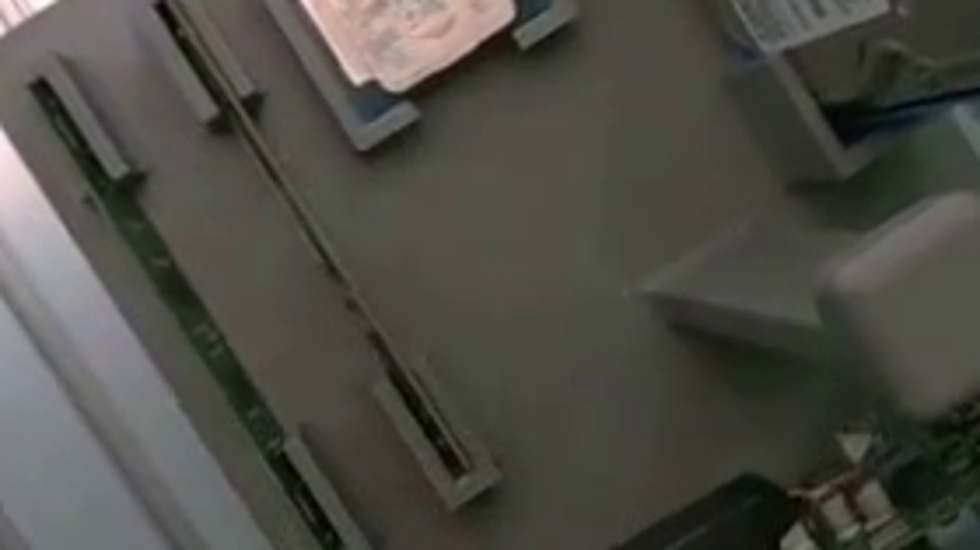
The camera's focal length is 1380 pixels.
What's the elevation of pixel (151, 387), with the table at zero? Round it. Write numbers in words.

Zero inches

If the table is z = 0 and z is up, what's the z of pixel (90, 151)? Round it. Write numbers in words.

One inch

